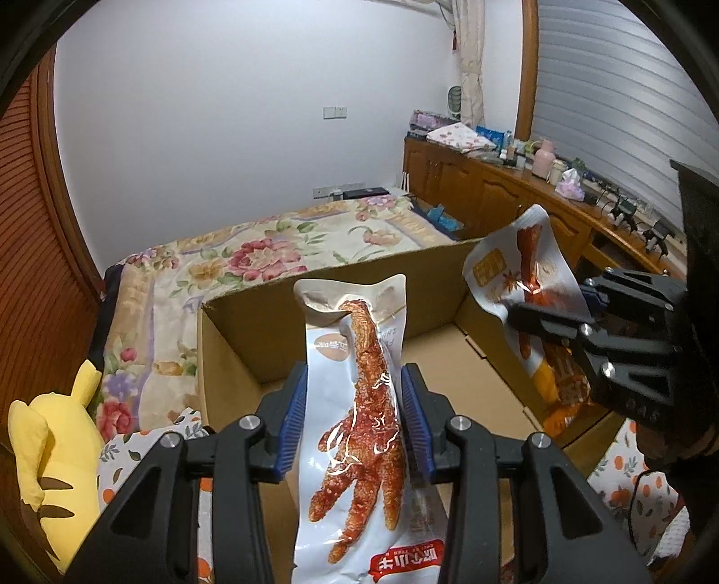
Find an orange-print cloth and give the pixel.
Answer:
(629, 476)

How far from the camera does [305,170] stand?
5.866 feet

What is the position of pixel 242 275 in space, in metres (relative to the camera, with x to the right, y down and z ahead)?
(-0.389, -0.078, 0.878)

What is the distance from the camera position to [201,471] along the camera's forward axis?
6.0 centimetres

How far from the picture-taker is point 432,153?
1700 mm

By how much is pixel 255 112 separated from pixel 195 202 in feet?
2.345

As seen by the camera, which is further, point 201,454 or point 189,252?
point 189,252

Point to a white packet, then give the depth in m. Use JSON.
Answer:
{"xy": [360, 431], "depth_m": 0.101}

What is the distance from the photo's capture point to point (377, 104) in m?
1.647

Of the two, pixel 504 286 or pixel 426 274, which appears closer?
pixel 504 286

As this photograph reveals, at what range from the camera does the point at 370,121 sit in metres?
1.725

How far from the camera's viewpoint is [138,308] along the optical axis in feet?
2.035

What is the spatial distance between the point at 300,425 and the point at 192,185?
1915 millimetres

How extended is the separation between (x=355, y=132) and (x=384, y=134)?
0.798ft

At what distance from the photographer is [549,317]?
11.9 cm

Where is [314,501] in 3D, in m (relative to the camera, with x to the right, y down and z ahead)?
(-0.015, 0.073, 0.079)

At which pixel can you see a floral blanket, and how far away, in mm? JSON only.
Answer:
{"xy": [252, 256], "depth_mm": 961}

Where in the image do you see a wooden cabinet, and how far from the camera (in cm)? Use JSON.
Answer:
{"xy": [494, 189], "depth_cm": 134.1}

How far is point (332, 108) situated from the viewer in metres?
1.555

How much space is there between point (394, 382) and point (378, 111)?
211.0 cm

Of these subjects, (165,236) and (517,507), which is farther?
(165,236)

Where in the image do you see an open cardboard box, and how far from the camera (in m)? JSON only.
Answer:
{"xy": [252, 324], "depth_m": 0.227}

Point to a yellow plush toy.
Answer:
(54, 440)
